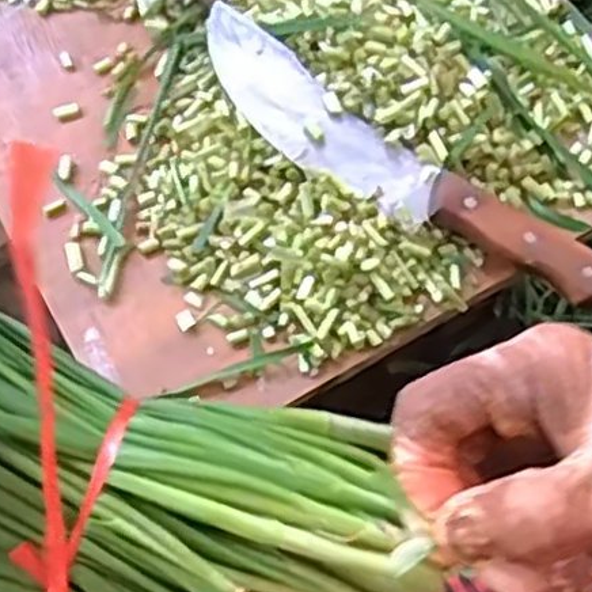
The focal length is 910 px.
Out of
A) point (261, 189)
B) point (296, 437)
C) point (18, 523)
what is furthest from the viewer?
point (261, 189)

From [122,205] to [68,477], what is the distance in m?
0.33

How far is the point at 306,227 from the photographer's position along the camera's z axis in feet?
1.85

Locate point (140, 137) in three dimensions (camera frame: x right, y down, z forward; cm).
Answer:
(-10.3, -10.5, 60.0)

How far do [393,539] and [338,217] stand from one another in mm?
305

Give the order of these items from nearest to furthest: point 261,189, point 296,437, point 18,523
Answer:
point 18,523 < point 296,437 < point 261,189

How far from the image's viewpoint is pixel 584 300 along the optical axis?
550mm

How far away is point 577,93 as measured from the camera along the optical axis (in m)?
0.60

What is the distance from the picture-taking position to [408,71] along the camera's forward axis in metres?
0.58

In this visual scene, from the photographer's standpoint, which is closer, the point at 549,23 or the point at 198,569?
the point at 198,569

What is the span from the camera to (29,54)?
0.63 m

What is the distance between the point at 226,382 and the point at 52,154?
0.650ft

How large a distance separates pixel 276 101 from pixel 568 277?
214mm

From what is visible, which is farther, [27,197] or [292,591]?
[27,197]

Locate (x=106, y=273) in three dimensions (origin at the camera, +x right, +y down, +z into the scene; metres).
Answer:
(-0.118, -0.014, 0.567)

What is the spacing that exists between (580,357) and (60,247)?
1.259 feet

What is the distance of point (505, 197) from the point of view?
1.901ft

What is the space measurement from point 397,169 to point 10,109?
0.27 metres

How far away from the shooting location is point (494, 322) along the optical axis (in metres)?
0.80

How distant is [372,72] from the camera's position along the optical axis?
0.58 metres

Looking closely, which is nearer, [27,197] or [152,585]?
[152,585]

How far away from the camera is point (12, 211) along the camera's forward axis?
59.1cm

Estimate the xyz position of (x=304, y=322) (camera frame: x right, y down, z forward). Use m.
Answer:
(0.005, 0.016, 0.549)
